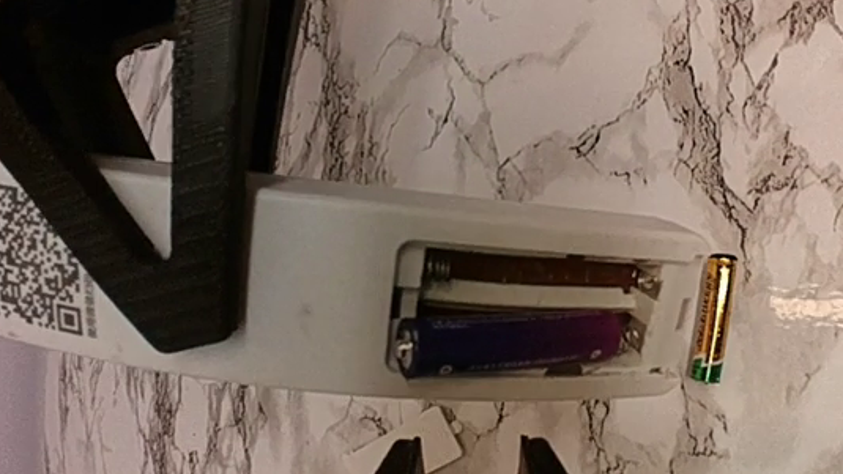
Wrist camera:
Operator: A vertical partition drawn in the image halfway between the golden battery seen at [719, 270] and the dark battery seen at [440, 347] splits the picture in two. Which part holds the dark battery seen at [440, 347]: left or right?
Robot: left
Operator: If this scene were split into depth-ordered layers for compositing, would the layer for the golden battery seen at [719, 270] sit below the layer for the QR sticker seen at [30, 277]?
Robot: yes
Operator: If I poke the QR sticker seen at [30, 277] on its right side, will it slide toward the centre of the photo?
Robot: no
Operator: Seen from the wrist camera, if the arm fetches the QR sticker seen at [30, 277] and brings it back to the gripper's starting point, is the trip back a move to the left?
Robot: no
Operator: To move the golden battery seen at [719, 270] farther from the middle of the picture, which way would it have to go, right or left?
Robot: right
